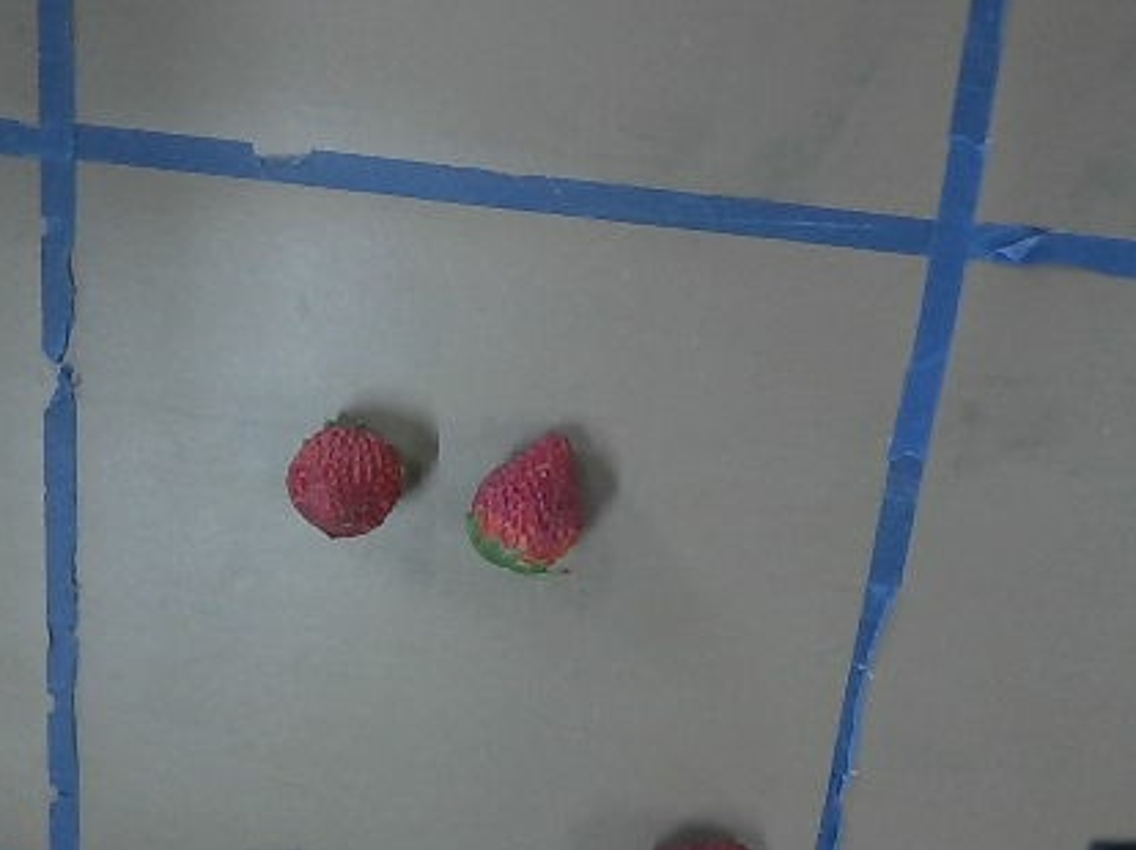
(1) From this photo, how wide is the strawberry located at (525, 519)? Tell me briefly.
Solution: For the strawberry located at (525, 519), the width is 34 mm.
